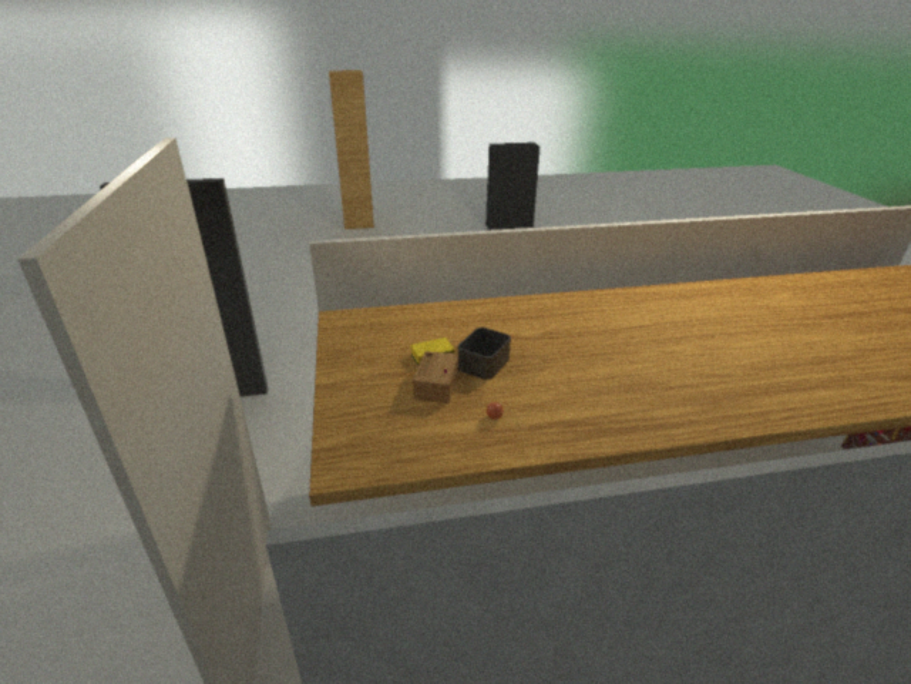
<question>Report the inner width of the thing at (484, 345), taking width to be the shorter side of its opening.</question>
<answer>82 mm.</answer>
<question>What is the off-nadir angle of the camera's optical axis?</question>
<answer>58°.</answer>
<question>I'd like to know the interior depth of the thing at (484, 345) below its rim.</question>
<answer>55 mm.</answer>
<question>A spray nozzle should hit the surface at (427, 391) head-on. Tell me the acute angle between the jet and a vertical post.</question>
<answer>90°.</answer>
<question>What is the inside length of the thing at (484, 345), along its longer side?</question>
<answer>106 mm.</answer>
